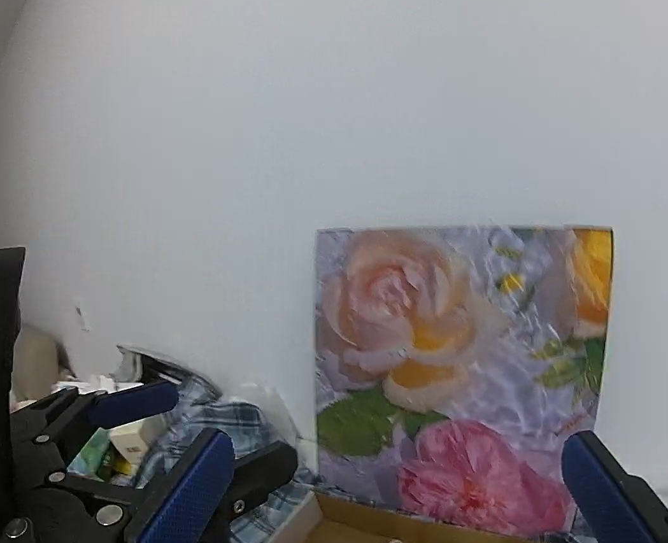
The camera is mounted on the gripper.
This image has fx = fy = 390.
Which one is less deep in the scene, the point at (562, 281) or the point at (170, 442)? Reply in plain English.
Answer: The closer one is the point at (562, 281).
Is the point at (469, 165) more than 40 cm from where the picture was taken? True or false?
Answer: false
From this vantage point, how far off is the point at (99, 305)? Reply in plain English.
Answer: I'd say 83 cm.
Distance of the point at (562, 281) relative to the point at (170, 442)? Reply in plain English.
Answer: About 45 cm, straight-line.
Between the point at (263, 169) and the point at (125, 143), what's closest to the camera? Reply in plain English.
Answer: The point at (263, 169).
